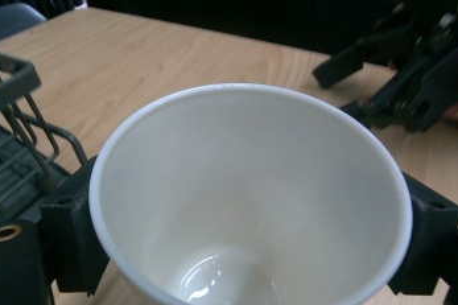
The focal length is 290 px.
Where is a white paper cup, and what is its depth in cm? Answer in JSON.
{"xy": [251, 206], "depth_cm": 11.7}
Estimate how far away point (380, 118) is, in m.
0.186
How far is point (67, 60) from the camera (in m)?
0.345
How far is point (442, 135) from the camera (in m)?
0.231
